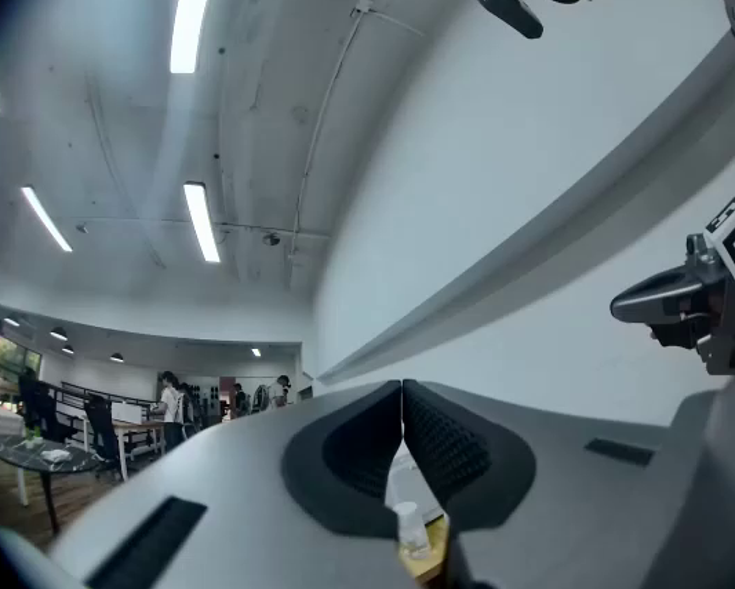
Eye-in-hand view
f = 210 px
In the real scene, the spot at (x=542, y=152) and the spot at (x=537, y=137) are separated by 0.06 m, point to point.
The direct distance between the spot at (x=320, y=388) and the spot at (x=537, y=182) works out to 3.66 m.
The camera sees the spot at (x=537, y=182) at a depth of 0.37 m.
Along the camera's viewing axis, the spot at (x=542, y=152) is 0.34 m out.
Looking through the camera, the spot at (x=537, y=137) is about 0.35 m away.
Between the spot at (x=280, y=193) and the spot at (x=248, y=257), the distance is 1.31 m.
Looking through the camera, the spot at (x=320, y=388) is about 3.31 m away.
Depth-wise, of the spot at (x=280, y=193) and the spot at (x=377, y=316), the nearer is the spot at (x=377, y=316).
